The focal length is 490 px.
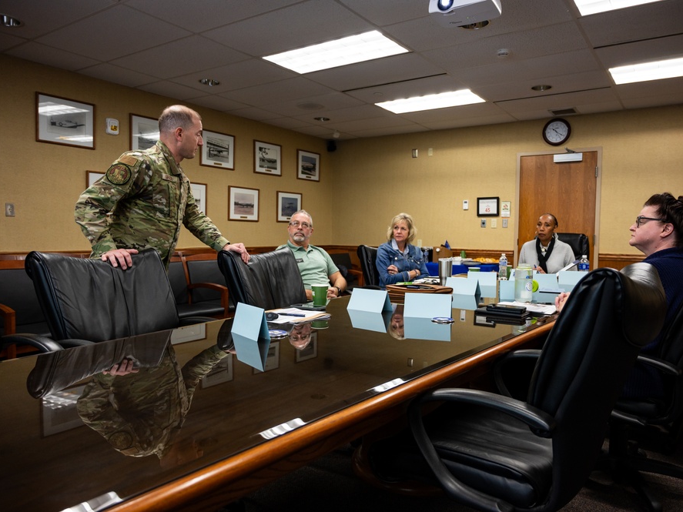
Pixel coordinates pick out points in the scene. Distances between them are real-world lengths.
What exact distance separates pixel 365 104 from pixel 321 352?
498 centimetres

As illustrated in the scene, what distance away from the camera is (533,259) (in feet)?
15.1

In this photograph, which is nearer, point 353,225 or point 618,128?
point 618,128

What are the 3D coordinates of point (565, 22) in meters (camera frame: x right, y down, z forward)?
(1.67, -1.74, 3.57)

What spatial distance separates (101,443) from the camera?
0.77 metres

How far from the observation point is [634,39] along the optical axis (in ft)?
12.6

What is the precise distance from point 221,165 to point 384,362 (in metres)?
5.64

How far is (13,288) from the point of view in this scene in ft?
12.1

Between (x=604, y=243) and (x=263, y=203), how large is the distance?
468 centimetres

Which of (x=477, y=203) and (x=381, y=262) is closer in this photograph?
(x=381, y=262)

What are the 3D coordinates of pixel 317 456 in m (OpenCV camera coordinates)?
(-0.04, 0.36, 0.87)

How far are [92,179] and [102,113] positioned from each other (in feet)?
2.32

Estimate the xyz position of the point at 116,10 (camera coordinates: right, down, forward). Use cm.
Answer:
(-160, -175, 353)

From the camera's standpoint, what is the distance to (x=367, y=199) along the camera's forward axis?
8.13 meters

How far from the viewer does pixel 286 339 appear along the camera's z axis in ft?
5.25

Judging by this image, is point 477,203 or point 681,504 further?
point 477,203

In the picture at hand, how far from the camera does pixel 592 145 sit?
6241 mm

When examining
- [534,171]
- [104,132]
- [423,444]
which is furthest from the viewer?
[534,171]

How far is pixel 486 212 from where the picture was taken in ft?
23.1

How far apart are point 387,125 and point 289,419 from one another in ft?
21.9

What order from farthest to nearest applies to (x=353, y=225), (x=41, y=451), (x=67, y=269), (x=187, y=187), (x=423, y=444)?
(x=353, y=225), (x=187, y=187), (x=67, y=269), (x=423, y=444), (x=41, y=451)

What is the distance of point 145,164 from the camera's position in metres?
2.54

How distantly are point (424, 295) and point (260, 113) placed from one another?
506cm
